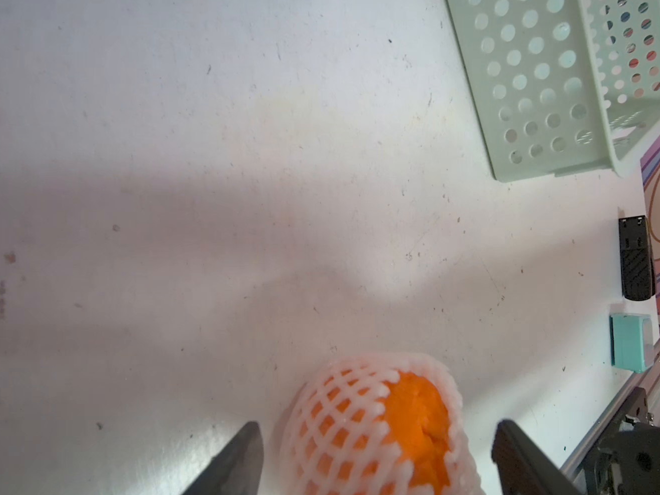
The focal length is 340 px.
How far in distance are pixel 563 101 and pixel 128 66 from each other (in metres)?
0.215

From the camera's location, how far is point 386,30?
0.197m

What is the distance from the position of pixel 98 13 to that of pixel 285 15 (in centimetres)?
7.3

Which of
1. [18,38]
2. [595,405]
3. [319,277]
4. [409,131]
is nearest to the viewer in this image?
[18,38]

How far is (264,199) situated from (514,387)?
22.9cm

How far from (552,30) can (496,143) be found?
0.069 meters

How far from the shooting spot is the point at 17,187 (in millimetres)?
113

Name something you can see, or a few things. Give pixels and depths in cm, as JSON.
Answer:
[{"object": "orange", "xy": [416, 423], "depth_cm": 10.9}]

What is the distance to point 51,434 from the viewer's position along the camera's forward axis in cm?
11.3

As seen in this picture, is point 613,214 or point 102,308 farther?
point 613,214

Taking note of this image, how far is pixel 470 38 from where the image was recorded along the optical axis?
21.6 cm

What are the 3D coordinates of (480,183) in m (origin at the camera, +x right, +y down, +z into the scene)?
(0.114, -0.045, 0.237)

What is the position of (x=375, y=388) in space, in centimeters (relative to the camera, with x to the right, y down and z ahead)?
(1.7, 4.8, 12.1)

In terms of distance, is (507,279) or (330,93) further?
(507,279)

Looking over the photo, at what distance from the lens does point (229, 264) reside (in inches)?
5.58

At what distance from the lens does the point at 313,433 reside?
0.122 meters

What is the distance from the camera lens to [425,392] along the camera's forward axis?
0.384 feet

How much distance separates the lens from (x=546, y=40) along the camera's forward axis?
17.9 cm
